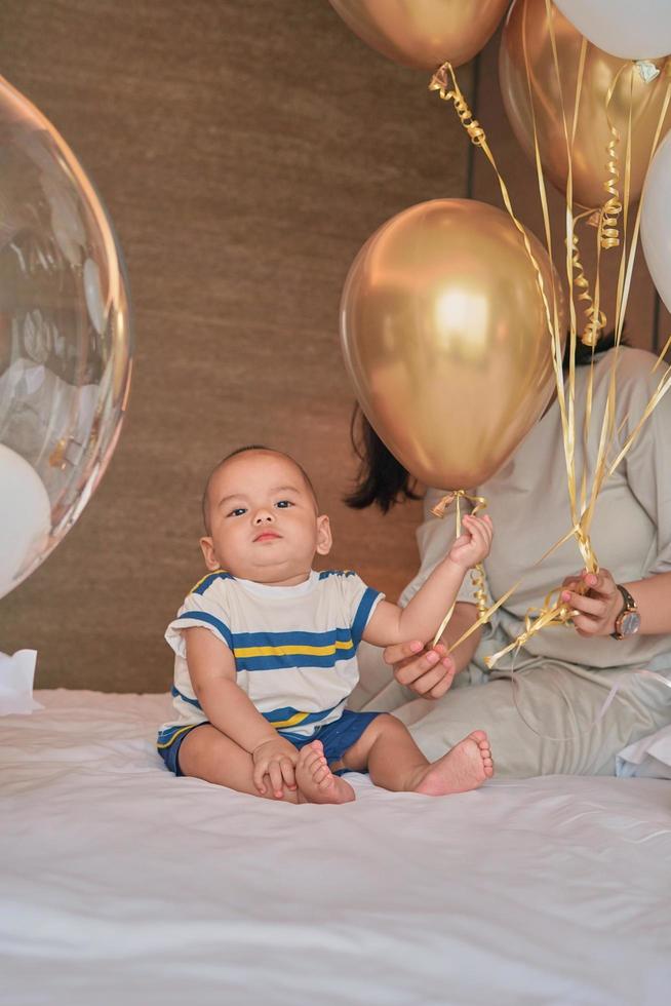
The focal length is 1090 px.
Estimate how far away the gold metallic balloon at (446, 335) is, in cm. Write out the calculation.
Edge pixels: (446, 198), (448, 492)
True span ≈ 34.0 cm
Span in the image = sqrt((448 - 446)^2 + (492 - 198)^2) = 294 px
Depth = focal length * true span / span in the image = 1090 * 34.0 / 294 = 126.1 cm
